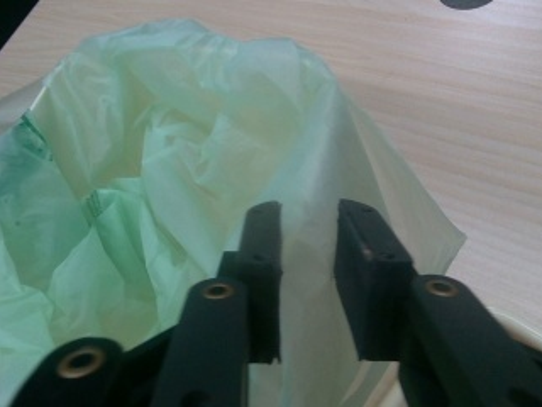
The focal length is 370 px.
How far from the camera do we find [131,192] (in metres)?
0.201

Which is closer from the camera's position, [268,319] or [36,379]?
[36,379]

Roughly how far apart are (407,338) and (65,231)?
7.03 inches

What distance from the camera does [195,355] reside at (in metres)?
0.053

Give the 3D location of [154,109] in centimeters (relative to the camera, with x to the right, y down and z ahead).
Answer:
(-6.1, -5.0, 19.5)

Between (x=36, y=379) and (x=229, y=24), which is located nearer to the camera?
(x=36, y=379)

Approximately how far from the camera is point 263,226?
87 millimetres

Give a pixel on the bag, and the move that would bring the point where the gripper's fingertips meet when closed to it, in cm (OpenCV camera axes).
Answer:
(127,189), offset (-8.9, -1.5, 9.0)

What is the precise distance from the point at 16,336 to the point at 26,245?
0.165ft

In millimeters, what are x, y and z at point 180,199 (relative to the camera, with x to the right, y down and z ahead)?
(-44, -2, 180)

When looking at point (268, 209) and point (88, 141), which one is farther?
point (88, 141)

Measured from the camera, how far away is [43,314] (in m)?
0.154

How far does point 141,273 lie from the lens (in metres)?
0.206

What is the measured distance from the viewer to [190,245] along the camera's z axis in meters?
0.172

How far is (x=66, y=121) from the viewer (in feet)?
0.637

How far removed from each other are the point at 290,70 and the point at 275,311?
3.35 inches

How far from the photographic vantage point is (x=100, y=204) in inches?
8.01

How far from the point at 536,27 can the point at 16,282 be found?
0.372 m
